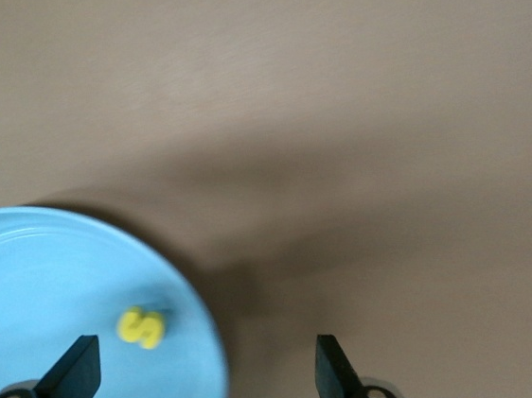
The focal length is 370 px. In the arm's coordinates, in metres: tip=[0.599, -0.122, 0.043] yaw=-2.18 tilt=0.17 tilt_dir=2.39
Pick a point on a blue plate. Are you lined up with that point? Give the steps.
Blue plate: pixel (11, 285)
Going straight down, the gripper lands at: (216, 291)
Gap right in the image ~ -0.117 m
Gap up in the image ~ 0.006 m
Image right, in the arm's axes = (cos(yaw), sin(yaw)) = (cos(-2.18), sin(-2.18)) = (-0.572, -0.820)
Image up, in the arm's axes = (-sin(yaw), cos(yaw)) = (0.820, -0.572)
Move = gap right * image right + gap up * image up = -0.117 * (-0.572, -0.820) + 0.006 * (0.820, -0.572) = (0.072, 0.093) m
Goal = tip + move = (0.599, -0.122) + (0.072, 0.093) = (0.671, -0.029) m
Length of the move = sqrt(0.072**2 + 0.093**2) = 0.118 m
Lined up (within 0.02 m)? 0.118 >= 0.02, so no
